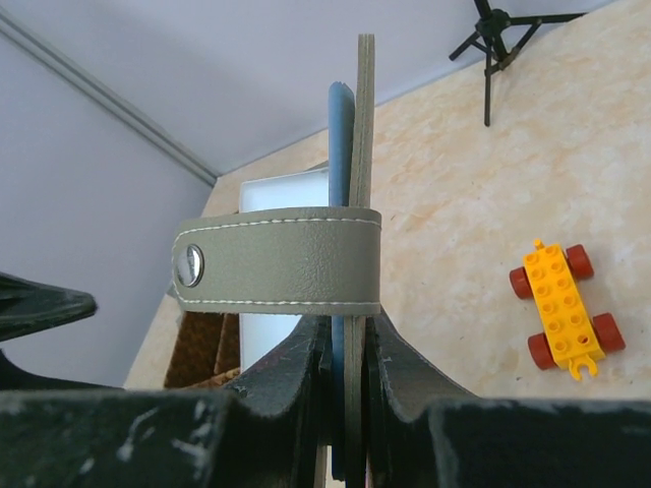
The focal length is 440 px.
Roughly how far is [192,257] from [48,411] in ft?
0.212

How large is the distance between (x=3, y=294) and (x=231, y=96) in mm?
620

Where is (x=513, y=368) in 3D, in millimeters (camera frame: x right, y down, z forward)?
(153, 101, 345)

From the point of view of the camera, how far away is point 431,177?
53.3 centimetres

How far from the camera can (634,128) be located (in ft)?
1.253

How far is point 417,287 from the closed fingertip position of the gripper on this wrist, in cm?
32.2

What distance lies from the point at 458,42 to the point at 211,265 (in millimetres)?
630

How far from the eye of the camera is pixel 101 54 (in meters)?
0.811

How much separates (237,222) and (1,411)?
0.058 meters

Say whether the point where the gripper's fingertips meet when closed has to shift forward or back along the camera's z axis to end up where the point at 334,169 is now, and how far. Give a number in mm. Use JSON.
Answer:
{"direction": "back", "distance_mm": 49}

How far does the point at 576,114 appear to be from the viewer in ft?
1.426

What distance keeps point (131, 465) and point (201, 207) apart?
40.60 inches

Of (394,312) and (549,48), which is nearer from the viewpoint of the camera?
(394,312)

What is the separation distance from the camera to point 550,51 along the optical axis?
1.669 feet

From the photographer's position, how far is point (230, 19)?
2.232ft

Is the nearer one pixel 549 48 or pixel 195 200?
pixel 549 48

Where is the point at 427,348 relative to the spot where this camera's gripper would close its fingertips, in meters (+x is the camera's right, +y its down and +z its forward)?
(0.089, 0.077, 0.261)

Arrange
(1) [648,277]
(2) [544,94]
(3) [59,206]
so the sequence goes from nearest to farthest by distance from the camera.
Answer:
(1) [648,277] < (2) [544,94] < (3) [59,206]

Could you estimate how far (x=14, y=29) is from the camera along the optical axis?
0.797m

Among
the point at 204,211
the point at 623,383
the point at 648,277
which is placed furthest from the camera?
the point at 204,211

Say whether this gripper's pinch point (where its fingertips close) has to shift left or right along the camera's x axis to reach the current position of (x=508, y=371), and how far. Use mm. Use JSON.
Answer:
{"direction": "right", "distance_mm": 141}

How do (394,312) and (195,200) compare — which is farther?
(195,200)

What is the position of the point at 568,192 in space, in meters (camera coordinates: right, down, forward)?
(0.228, -0.048, 0.395)

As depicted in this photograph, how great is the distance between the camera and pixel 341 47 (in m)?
0.668

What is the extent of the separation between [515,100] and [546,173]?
132 millimetres

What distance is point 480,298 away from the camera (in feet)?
1.310

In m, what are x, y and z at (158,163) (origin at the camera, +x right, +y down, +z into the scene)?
(-0.353, -0.172, 0.964)
